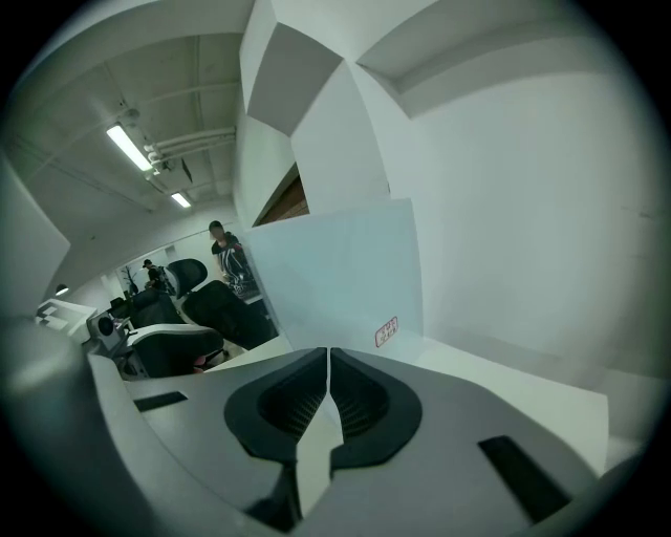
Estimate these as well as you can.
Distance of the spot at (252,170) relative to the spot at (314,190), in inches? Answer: 54.7in
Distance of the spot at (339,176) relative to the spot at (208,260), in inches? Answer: 219.0in
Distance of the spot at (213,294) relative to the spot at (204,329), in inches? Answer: 34.8in
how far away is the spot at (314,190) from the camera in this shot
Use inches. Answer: 21.6in
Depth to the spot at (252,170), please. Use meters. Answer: 1.400m
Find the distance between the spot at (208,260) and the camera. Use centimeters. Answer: 424.5cm
